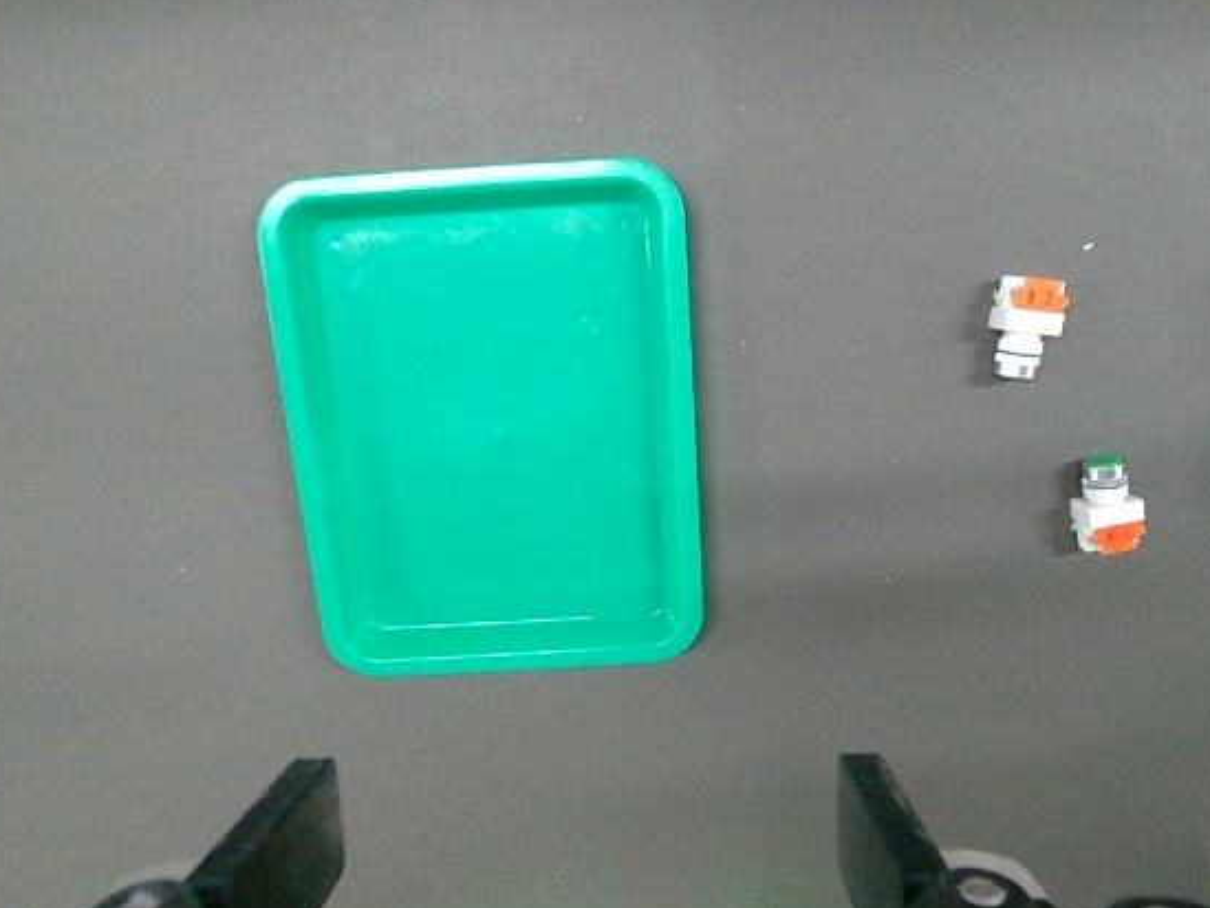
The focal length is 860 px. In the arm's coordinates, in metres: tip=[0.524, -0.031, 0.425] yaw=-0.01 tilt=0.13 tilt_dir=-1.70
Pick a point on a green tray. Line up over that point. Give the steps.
Green tray: pixel (485, 342)
Where the gripper would land: (640, 445)
Error right in the image ~ -0.100 m
Error up in the image ~ 0.071 m
Image right, in the arm's axes = (cos(yaw), sin(yaw)) = (cos(-0.01), sin(-0.01)) = (1.000, -0.010)
Image up, in the arm's axes = (-sin(yaw), cos(yaw)) = (0.010, 1.000)
Move = error right * image right + error up * image up = -0.100 * (1.000, -0.010) + 0.071 * (0.010, 1.000) = (-0.099, 0.072) m
Target = tip + move = (0.524, -0.031) + (-0.099, 0.072) = (0.425, 0.041) m
Distance to move = sqrt((-0.099)**2 + 0.072**2) = 0.122 m
Already lined up (within 0.02 m)? 0.122 >= 0.02, so no
